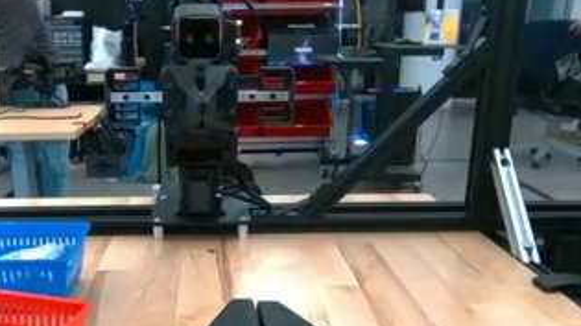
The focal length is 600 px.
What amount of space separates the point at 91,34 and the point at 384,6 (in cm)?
197.1

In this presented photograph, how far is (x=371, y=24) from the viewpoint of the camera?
4247mm

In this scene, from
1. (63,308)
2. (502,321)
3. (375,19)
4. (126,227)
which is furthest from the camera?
(375,19)

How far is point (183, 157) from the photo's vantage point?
74.5cm

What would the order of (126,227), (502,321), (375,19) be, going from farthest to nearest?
(375,19), (126,227), (502,321)

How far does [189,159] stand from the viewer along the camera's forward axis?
746 millimetres

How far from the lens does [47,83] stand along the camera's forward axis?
271.2 centimetres

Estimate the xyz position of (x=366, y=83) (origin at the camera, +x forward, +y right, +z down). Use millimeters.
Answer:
(4293, 497, -531)

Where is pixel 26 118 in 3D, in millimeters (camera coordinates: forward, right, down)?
(2283, -1048, -181)

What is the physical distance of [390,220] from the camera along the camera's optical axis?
2.626ft

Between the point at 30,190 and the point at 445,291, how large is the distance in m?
2.475

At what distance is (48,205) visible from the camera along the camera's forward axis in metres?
0.822

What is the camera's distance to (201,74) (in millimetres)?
585

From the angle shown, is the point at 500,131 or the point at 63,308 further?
the point at 500,131

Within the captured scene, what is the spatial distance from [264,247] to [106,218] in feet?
0.727

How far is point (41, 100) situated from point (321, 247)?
235.1 centimetres

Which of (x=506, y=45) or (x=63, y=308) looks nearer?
(x=63, y=308)

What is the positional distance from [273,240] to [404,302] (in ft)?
0.688

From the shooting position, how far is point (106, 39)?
12.655 feet

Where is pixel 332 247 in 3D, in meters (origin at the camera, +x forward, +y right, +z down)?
(0.729, 0.049, 0.103)

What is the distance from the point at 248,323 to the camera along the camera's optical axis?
0.092 metres

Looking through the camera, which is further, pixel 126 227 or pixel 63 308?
pixel 126 227

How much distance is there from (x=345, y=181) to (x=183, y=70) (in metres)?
0.307
